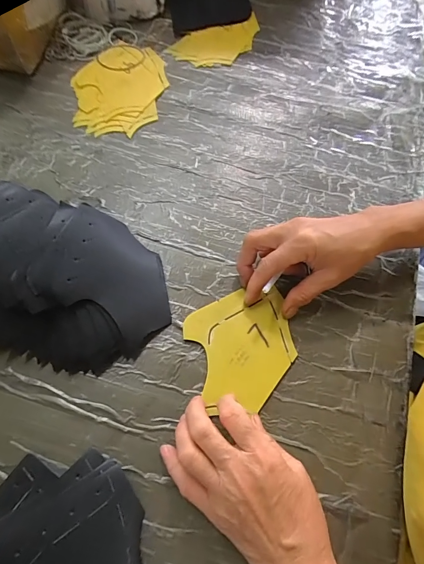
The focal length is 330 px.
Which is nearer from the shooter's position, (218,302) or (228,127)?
(218,302)

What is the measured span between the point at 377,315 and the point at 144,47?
46.7cm

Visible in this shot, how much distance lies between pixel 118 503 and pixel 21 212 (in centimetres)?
27.6

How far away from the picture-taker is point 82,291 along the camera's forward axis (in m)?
0.305

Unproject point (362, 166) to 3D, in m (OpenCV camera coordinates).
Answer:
(0.187, -0.143, 0.415)

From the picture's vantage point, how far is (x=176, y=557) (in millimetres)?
257

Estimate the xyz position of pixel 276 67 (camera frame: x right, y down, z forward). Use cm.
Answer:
(9.1, -30.5, 47.5)

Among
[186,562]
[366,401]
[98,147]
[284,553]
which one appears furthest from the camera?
[98,147]

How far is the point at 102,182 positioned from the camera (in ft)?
1.282

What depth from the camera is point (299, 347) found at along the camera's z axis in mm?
326

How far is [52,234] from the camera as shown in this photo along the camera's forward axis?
1.037 feet

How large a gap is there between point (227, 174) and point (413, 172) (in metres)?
0.227

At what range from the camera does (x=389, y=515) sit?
27.2cm

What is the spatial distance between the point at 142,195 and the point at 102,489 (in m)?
0.291

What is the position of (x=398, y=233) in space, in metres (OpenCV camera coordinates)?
(0.169, -0.044, 0.303)

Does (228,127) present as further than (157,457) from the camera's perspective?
Yes

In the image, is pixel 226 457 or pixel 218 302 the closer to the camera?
pixel 226 457

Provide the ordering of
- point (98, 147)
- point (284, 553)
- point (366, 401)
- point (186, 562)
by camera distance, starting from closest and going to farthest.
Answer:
point (284, 553)
point (186, 562)
point (366, 401)
point (98, 147)

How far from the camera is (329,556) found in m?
0.226

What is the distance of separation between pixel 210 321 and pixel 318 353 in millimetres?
108

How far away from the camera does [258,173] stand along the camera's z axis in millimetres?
407

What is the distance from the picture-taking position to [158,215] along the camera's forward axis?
379 millimetres

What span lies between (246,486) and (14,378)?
0.222 meters
